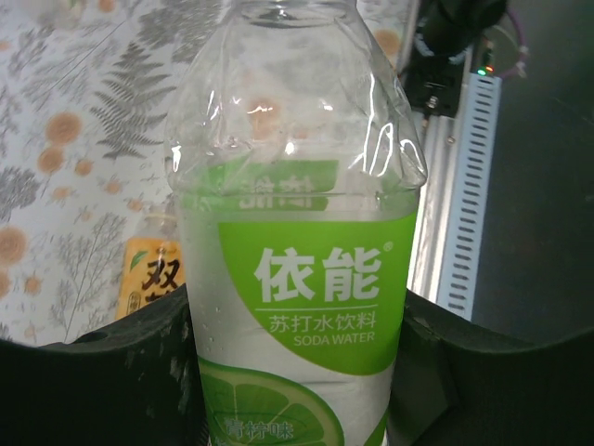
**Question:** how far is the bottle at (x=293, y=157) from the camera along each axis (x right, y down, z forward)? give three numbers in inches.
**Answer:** (0.0, -0.5, 2.7)

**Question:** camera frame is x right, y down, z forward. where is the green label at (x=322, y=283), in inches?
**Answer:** (0.2, 0.5, 2.9)

